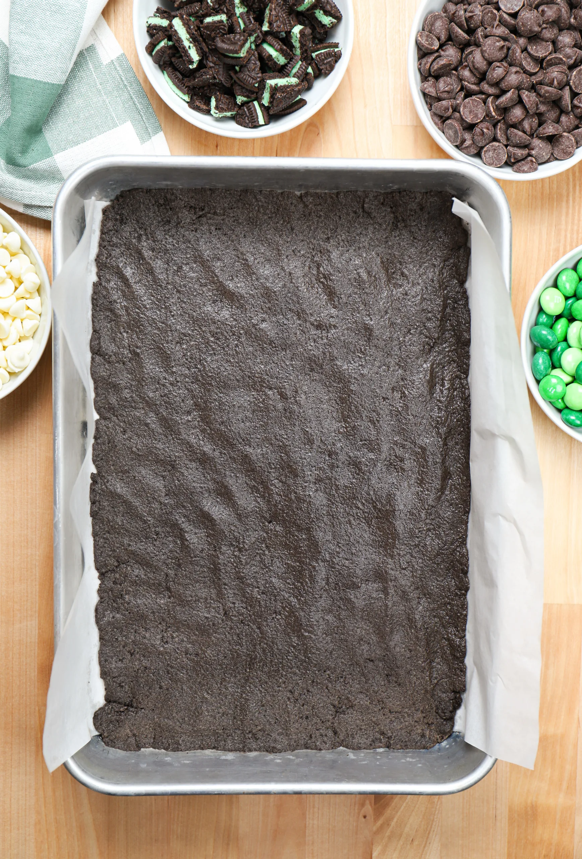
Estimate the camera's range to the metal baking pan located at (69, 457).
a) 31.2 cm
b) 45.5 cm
b)

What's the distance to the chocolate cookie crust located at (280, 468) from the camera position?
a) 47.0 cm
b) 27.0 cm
a)

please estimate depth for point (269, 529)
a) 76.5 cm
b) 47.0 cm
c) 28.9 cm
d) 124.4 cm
b)

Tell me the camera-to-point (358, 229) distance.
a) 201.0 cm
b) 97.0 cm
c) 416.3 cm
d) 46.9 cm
d)

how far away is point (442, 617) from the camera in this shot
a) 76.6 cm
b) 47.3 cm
b)

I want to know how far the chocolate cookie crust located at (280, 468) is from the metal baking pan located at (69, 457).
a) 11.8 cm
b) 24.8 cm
a)

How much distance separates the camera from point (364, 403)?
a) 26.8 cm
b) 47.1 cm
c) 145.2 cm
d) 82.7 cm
b)

